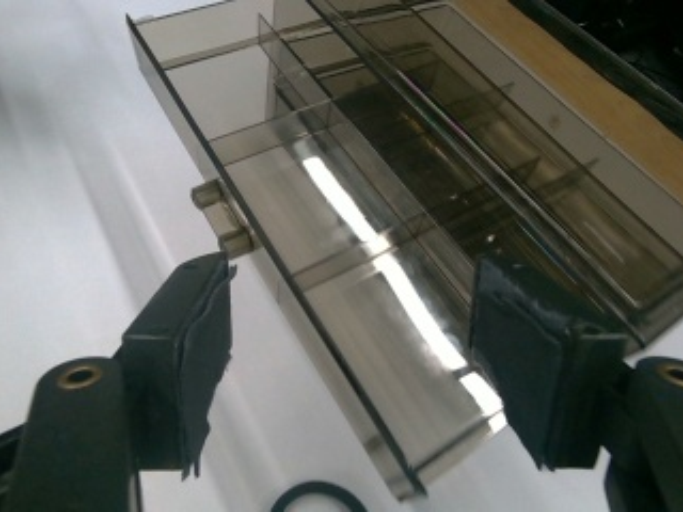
Question: Need to know the nearer one: the drawer handle at <223, 218> or the point at <361, 453>. Return JSON.
Answer: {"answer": "drawer handle at <223, 218>"}

Question: Need to know the nearer one: the point at <272, 444> or the point at <41, 137>. Return JSON.
Answer: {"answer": "point at <272, 444>"}

Question: Need to know the nearer one: the point at <481, 284> or the point at <9, 22>. Return JSON.
Answer: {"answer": "point at <481, 284>"}

Question: Need to know the nearer one: the point at <415, 107> or the point at <124, 218>. Return JSON.
Answer: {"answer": "point at <415, 107>"}

Question: What's the 3D distance the drawer handle at <223, 218> to the point at <481, 284>? [meters] Return JSON.
Answer: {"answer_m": 0.11}

